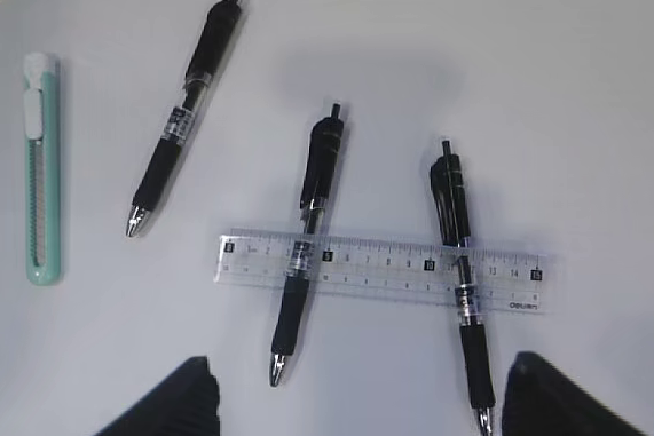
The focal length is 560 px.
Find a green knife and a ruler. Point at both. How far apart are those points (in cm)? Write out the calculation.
Green knife: pixel (42, 165), depth ≈ 30.2 cm
Ruler: pixel (384, 271), depth ≈ 27.2 cm
Difference across the image ≈ 18.9 cm
Depth difference = 30.2 - 27.2 = 3.0 cm
Total distance = √(difference across the image² + depth difference²) = √(18.9² + 3.0²) = 19.1 cm
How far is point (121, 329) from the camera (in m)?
0.290
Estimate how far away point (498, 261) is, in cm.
26.7
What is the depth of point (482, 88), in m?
0.294
